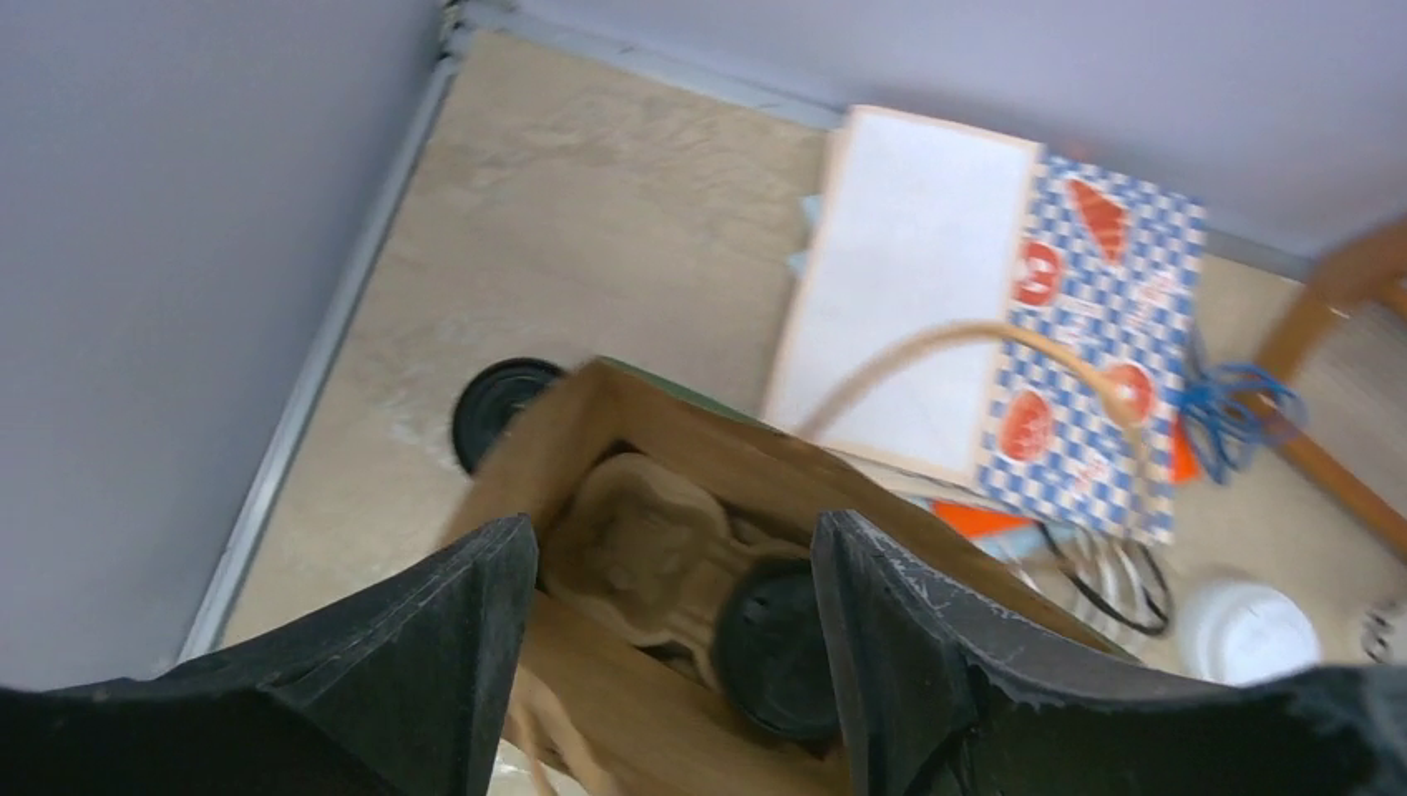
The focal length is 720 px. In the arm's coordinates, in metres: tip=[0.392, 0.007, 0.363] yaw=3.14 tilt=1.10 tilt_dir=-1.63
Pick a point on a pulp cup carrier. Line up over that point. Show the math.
Pulp cup carrier: pixel (639, 539)
Spot straight below the gripper: (645, 572)
Offset right in the picture ≈ -0.005 m
Offset up in the picture ≈ 0.020 m
Picture right, in the arm's axes = (cos(yaw), sin(yaw)) = (cos(3.14), sin(3.14)) = (-1.000, 0.002)
Picture up, in the arm's axes = (-sin(yaw), cos(yaw)) = (-0.002, -1.000)
Move = offset right × picture right + offset up × picture up = -0.005 × (-1.000, 0.002) + 0.020 × (-0.002, -1.000) = (0.005, -0.020) m
Goal = tip + move = (0.392, 0.007) + (0.005, -0.020) = (0.397, -0.013) m
Length of the move = √(0.005² + (-0.020)²) = 0.021 m
Lined up to begin with (within 0.02 m)? 0.021 ≥ 0.02, so no
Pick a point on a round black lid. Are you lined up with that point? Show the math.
Round black lid: pixel (777, 650)
Spot straight below the gripper: (645, 572)
Offset right in the picture ≈ 0.064 m
Offset up in the picture ≈ -0.041 m
Picture right, in the arm's axes = (cos(yaw), sin(yaw)) = (cos(3.14), sin(3.14)) = (-1.000, 0.002)
Picture up, in the arm's axes = (-sin(yaw), cos(yaw)) = (-0.002, -1.000)
Move = offset right × picture right + offset up × picture up = 0.064 × (-1.000, 0.002) + (-0.041) × (-0.002, -1.000) = (-0.064, 0.041) m
Goal = tip + move = (0.392, 0.007) + (-0.064, 0.041) = (0.328, 0.048) m
Length of the move = √((-0.064)² + 0.041²) = 0.076 m
Lined up (within 0.02 m)? 0.076 ≥ 0.02, so no
